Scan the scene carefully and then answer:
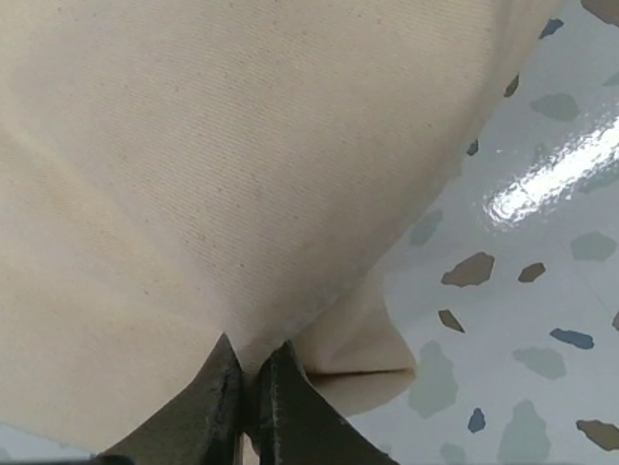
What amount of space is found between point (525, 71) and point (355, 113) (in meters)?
0.10

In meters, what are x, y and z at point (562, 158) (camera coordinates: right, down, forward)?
(0.090, -0.026, 0.210)

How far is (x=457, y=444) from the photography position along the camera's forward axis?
0.816 feet

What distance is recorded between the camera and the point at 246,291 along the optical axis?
0.13m

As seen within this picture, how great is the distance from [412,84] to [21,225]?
4.61 inches

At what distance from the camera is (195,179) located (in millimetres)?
134

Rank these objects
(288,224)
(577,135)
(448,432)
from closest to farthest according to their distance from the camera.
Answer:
(288,224) → (577,135) → (448,432)

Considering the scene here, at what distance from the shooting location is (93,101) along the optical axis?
148 mm

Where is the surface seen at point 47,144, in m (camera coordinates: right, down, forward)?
(-0.071, -0.024, 0.157)

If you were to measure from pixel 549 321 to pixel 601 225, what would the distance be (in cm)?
4.1

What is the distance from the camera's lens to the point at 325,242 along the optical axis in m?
0.13

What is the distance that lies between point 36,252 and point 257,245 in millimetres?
80

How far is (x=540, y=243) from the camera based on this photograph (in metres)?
0.22

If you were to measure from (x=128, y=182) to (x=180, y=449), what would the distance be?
84 mm

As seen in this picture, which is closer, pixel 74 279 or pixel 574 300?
pixel 74 279

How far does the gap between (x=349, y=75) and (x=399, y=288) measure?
11.9cm

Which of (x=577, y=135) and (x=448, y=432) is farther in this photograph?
(x=448, y=432)

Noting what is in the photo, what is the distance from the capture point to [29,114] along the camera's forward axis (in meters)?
0.16

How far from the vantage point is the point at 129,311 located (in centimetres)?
16.0

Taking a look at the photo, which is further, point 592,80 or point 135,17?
point 592,80

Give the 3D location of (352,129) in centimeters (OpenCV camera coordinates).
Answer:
(1.0, -2.3, 13.4)

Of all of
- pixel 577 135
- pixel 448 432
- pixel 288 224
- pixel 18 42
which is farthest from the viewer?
pixel 448 432

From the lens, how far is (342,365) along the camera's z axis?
0.487ft
